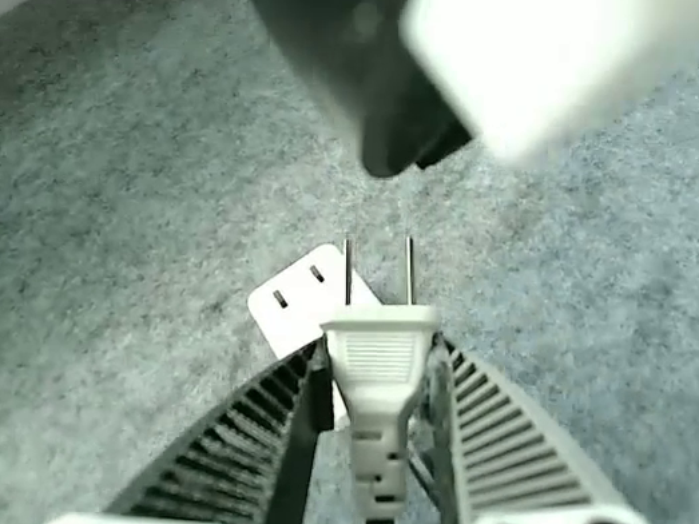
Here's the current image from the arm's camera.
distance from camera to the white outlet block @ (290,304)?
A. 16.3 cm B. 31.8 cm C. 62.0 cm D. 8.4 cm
A. 16.3 cm
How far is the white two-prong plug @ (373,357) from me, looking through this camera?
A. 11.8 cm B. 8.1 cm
A. 11.8 cm
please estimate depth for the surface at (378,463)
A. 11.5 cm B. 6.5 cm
A. 11.5 cm
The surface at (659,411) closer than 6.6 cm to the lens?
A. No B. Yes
A. No
